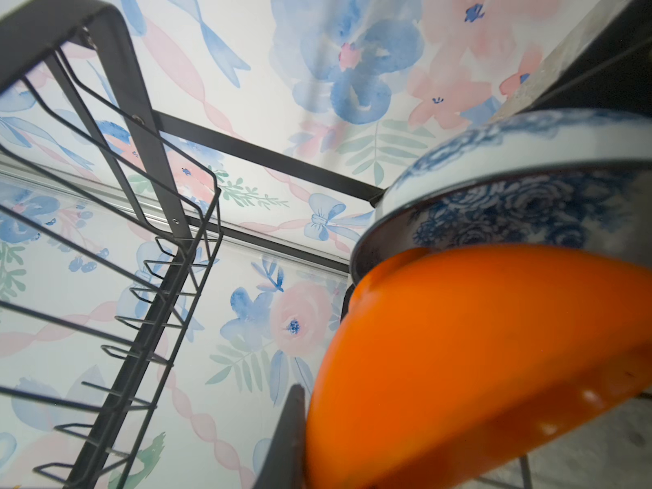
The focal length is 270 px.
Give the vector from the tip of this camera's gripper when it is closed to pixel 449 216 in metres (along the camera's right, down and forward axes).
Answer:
(0.067, -0.064, 0.047)

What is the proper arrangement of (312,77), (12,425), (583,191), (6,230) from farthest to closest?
1. (6,230)
2. (12,425)
3. (312,77)
4. (583,191)

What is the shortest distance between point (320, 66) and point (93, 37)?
20.4cm

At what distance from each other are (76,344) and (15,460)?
15.1cm

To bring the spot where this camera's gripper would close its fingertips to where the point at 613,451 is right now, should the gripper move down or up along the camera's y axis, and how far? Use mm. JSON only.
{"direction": "down", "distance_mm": 27}

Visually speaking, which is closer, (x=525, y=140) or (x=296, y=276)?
(x=525, y=140)

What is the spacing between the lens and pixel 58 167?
1.652 feet

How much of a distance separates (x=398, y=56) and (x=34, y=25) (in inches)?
9.63

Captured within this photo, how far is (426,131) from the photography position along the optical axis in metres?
0.30

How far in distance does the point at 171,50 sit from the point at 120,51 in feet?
0.73

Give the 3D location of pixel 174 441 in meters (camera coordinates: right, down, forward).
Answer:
(-0.243, 0.297, 0.426)

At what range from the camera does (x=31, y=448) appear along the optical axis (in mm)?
370

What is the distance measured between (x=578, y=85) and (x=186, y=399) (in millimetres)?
564

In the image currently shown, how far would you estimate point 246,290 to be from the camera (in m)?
0.55

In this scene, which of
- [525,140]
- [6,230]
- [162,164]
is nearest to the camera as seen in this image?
[525,140]

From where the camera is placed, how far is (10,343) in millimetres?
409

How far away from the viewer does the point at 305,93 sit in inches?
11.55

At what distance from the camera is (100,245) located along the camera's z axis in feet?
1.67

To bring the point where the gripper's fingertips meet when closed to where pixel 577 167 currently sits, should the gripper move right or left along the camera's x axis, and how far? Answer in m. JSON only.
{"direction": "right", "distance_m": 0.055}

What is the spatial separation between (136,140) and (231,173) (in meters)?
0.29

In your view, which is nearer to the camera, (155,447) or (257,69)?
(257,69)

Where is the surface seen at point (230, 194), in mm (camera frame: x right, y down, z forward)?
(-171, -83, 481)

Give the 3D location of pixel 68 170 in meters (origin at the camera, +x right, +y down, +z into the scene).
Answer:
(-0.497, -0.134, 0.504)

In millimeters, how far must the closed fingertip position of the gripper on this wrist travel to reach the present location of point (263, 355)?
460

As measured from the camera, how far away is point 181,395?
453 mm

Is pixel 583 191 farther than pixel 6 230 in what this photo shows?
No

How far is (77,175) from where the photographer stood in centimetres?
51.2
